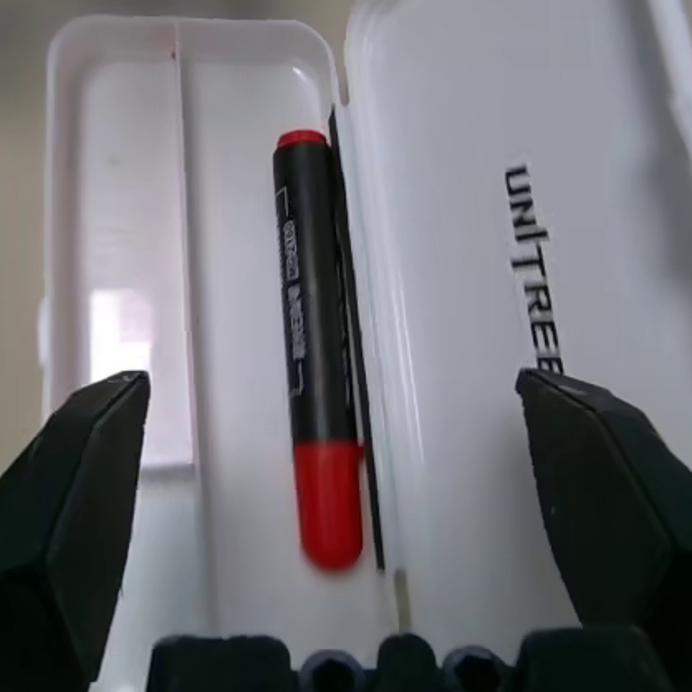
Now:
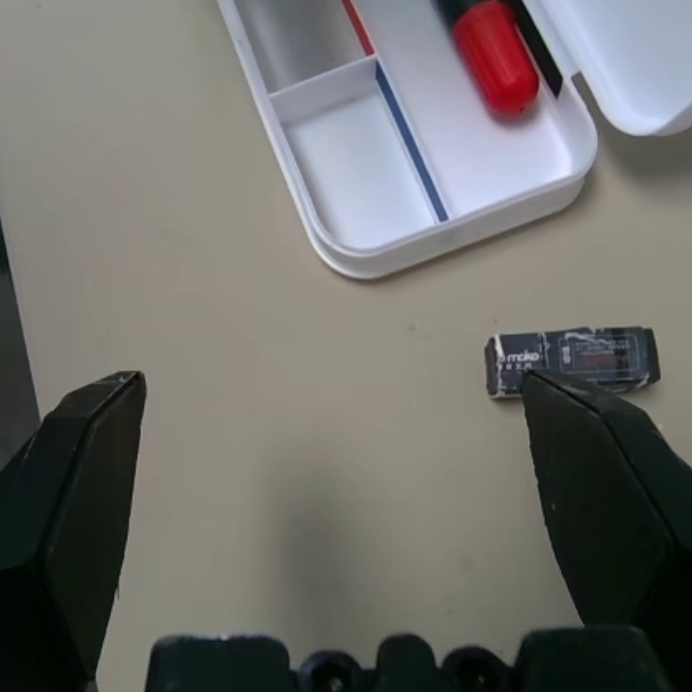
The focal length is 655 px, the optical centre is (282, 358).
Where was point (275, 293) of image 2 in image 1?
out of view
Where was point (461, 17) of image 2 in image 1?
[306, 443]
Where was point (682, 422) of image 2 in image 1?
out of view
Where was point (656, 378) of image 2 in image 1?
out of view
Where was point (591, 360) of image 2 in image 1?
out of view
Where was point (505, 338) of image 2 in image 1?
out of view
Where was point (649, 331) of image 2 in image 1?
out of view
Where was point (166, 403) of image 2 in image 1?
out of view
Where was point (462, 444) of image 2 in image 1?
out of view
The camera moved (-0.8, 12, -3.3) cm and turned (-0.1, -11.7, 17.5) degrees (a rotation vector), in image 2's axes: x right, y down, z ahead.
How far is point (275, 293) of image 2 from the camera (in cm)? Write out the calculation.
In image 1: out of view, so can't triangulate
Estimated depth ~ 20.2 cm
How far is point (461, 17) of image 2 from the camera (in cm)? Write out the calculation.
In image 1: (306, 443)
Lens distortion: small
With the camera's turn undone = (306, 443) rotated by (0.1, 11.7, -17.5) degrees = (466, 412)
Shift in y = 412 - 17 = 395 px
Pixels from centre = 412 - 358 = 54 px
Depth = (focal length * move down - pixels from centre * move ahead) / shift = (655 * 12 - 54 * (-3.3)) / 395 = (7860 - (-178.2)) / 395 = 8038.2 / 395 = 20.3 cm
